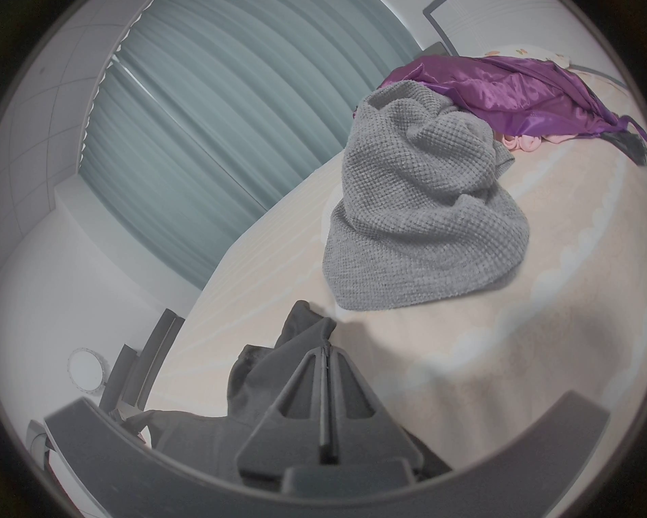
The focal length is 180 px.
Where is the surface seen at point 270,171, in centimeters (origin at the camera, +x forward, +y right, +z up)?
(120.7, -39.8, 65.7)

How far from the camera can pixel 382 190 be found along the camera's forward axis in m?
0.106

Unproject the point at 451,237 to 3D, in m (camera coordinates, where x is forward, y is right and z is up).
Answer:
(0.078, 0.065, 0.011)

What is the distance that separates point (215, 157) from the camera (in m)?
1.106

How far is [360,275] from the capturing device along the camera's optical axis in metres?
0.131

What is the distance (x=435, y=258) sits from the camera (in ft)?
0.292

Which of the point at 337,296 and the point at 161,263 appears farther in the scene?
the point at 161,263

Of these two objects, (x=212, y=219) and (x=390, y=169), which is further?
(x=212, y=219)

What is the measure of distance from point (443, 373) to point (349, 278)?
0.092 meters

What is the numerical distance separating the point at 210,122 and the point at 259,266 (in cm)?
131.4

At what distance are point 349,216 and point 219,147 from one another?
4.815 feet

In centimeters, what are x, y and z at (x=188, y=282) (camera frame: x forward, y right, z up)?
(206.2, -187.5, -32.5)

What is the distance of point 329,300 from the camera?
17.4 centimetres

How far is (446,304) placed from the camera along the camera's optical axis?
98 millimetres

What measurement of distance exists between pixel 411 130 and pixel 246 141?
136.6 centimetres

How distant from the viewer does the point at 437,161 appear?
88mm

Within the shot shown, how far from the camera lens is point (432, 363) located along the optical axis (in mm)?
82

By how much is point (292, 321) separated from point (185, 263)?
239.0 centimetres

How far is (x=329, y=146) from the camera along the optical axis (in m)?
1.101

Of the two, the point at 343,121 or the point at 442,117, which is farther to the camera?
the point at 343,121

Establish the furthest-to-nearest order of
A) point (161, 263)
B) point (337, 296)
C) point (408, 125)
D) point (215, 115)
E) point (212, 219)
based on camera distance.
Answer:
1. point (161, 263)
2. point (212, 219)
3. point (215, 115)
4. point (337, 296)
5. point (408, 125)

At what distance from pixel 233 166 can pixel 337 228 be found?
1.410m

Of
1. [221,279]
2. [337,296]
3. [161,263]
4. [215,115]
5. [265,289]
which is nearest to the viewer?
[337,296]
